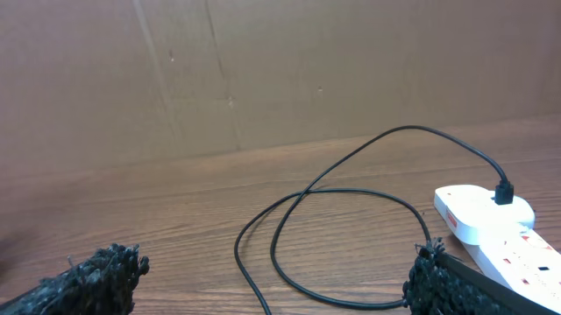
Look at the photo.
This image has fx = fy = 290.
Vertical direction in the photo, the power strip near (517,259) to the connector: up.
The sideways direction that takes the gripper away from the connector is left.
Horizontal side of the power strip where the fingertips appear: left
